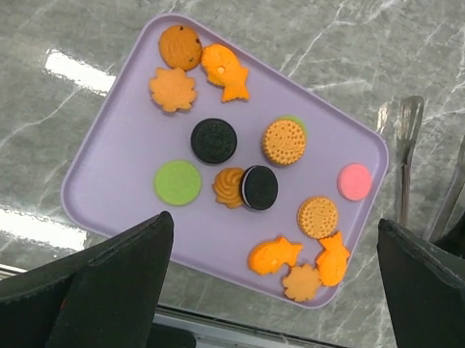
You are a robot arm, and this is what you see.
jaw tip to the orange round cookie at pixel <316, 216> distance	27.9 centimeters.
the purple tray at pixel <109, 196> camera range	35.0 centimeters.
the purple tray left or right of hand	Left.
